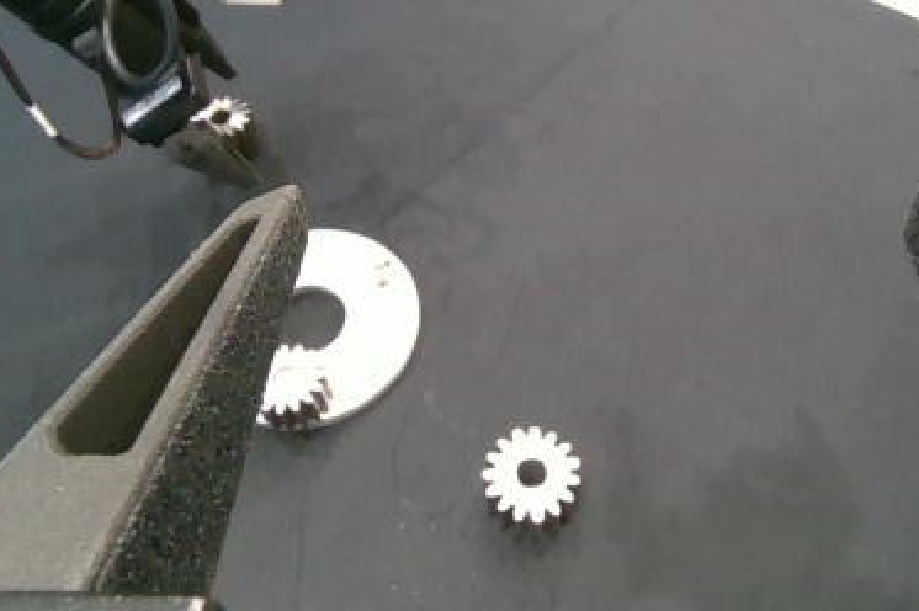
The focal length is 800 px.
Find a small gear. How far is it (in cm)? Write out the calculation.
Pixel: (530, 476)
Edge pixels: (524, 528), (538, 431)
Size in the image = √((538 - 524)² + (528 - 431)²) = 98 px
Real size ≈ 5.0 cm
Depth = focal length · real size / size in the image = 800 · 5.0 / 98 = 40.8 cm
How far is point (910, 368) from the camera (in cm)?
48.3
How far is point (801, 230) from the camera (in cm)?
54.4
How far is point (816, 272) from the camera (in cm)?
52.4
